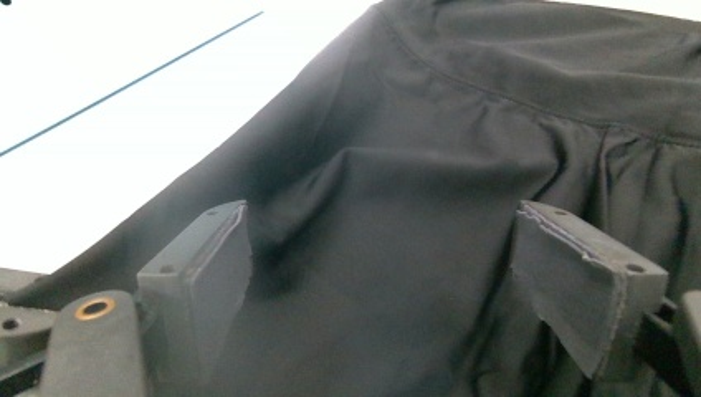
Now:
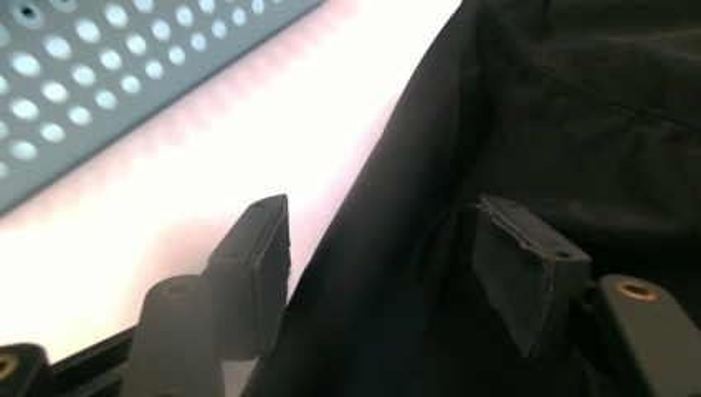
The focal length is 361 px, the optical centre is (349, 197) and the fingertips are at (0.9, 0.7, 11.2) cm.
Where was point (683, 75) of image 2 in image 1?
[517, 67]
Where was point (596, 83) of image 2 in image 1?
[461, 72]
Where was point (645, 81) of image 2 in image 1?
[495, 71]
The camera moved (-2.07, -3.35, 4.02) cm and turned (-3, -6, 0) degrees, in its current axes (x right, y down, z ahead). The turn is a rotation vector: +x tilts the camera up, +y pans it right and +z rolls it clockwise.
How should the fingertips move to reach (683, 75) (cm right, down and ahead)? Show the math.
Match in image 1: (517, 67)
Lens distortion: small
Corrected for the turn = (517, 67) rotated by (3, 6, 0) degrees = (570, 37)
Parallax in x = 570 - 683 = -113 px
Pixels from centre = 570 - 349 = 221 px
Depth = (focal length * move right - pixels from centre * move ahead) / parallax = (361 * (-2.07) - 221 * 4.02) / (-113) = (-747.27 - 888.42) / (-113) = -1635.69 / (-113) = 14.5 cm
Right of the camera = (x - centre x) * depth / focal length = (683 - 349) * 14.5 / 361 = 13.4 cm
Down from the camera = (y - centre y) * depth / focal length = (75 - 197) * 14.5 / 361 = -4.9 cm
From the fingertips = (right, down, depth) - fingertips = (13.4, -4.9, 14.5) - (0.9, 0.7, 11.2) = (12.5, -5.6, 3.3) cm
Would the fingertips close on that exact spot? no
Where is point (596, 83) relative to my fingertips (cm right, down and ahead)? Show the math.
Match in image 1: (461, 72)
Lens distortion: small
Corrected for the turn = (461, 72) rotated by (3, 6, 0) degrees = (507, 45)
Parallax in x = 507 - 596 = -89 px
Pixels from centre = 507 - 349 = 158 px
Depth = (focal length * move right - pixels from centre * move ahead) / parallax = (361 * (-2.07) - 158 * 4.02) / (-89) = (-747.27 - 635.16) / (-89) = -1382.43 / (-89) = 15.5 cm
Right of the camera = (x - centre x) * depth / focal length = (596 - 349) * 15.5 / 361 = 10.6 cm
Down from the camera = (y - centre y) * depth / focal length = (83 - 197) * 15.5 / 361 = -4.9 cm
From the fingertips = (right, down, depth) - fingertips = (10.6, -4.9, 15.5) - (0.9, 0.7, 11.2) = (9.7, -5.6, 4.3) cm
Would the fingertips close on that exact spot? no
